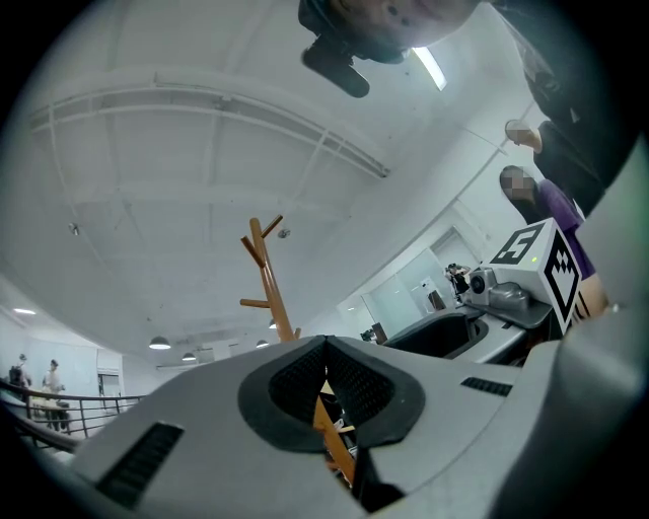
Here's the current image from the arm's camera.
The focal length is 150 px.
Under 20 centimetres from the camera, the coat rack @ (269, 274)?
Nope
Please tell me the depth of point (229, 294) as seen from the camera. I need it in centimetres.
389.7 centimetres
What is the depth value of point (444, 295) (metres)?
3.457 metres
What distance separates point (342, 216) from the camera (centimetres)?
330.0 centimetres
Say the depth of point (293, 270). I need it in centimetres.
424.3 centimetres
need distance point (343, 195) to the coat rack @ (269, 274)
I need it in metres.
2.906 metres
